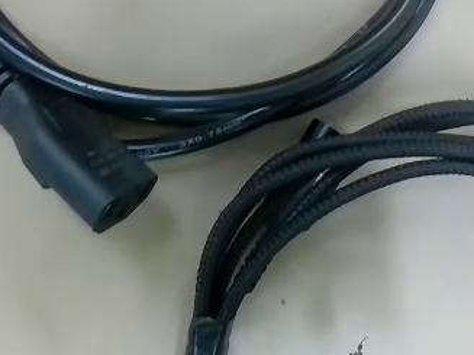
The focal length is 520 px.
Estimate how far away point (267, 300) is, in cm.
17.2
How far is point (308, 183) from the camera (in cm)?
15.0
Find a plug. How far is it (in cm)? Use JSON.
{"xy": [70, 157], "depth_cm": 12.4}
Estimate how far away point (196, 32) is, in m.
0.15
